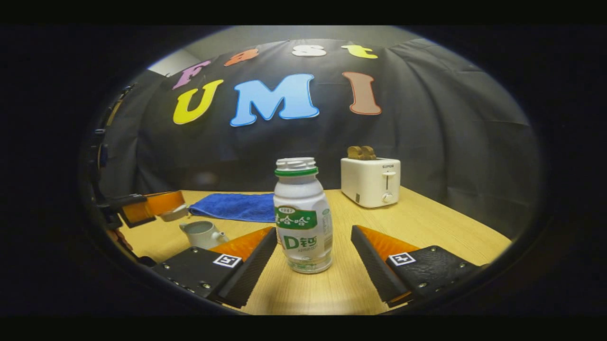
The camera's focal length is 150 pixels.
The point at [296, 83] or the point at [321, 193], farther from camera? -> The point at [296, 83].
If I'm looking through this camera, how far away is the bottle at [301, 215]? A rough figure will do. Write numbers in words. -> One hundred thirty-two millimetres.
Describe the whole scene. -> A wide fisheye view shows a light wooden table with a white and green bottle between two gripper fingers, along with a toaster, a blue cloth and a light-coloured cup-like container. Behind the table hangs a dark cloth decorated with colourful letters that read "Fast UMI".
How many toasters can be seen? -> There is one toaster.
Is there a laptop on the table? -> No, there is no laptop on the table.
How much farther off is the point at [221, 155] than the point at [372, 118]? A rough figure will do. Write numbers in words. -> Seventy-five millimetres.
Check whether the distance from the camera to the point at [353, 260] exceeds 420 millimetres. -> No.
